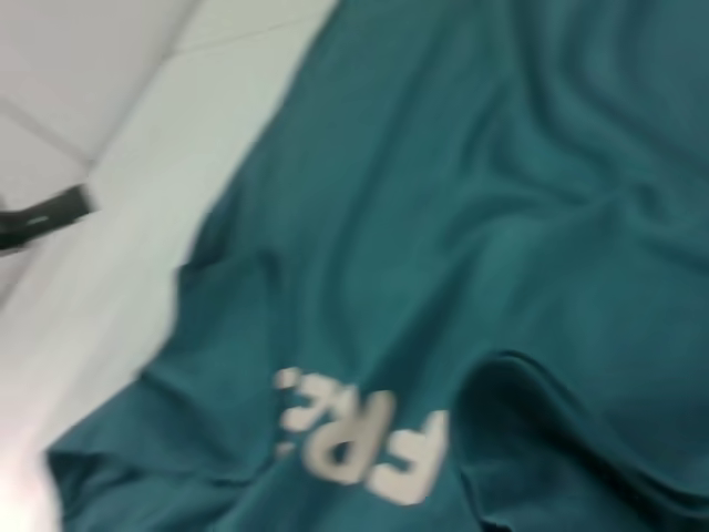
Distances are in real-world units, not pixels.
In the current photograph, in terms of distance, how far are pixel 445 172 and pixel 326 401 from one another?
0.152 metres

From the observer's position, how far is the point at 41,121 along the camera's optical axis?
0.830m

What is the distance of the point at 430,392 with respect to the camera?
12.63 inches

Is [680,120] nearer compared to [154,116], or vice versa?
[680,120]

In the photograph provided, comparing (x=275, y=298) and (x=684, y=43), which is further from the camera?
(x=275, y=298)

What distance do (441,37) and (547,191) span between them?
0.653 feet

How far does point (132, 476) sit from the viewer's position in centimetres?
44.5

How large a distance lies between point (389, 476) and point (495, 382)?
0.067 m

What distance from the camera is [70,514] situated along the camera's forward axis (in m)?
0.467

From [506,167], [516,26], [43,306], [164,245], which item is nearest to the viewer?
[506,167]

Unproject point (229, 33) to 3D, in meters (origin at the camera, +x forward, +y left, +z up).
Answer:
(0.795, 0.154, 0.277)

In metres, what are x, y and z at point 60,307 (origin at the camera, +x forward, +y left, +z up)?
(0.696, 0.309, -0.039)

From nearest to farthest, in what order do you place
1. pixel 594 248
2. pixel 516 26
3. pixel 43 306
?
pixel 594 248 < pixel 516 26 < pixel 43 306

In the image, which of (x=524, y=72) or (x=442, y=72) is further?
(x=442, y=72)

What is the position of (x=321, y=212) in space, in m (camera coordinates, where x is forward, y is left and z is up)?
(0.465, 0.027, 0.040)

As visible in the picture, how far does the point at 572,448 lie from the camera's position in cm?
26.2

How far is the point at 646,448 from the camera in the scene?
244 mm

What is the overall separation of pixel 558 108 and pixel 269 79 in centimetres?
36.2

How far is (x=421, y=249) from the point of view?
1.243ft

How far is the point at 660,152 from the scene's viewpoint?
12.25 inches

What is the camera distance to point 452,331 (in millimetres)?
329

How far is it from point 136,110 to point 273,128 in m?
0.380

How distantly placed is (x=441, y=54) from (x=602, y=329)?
0.265m
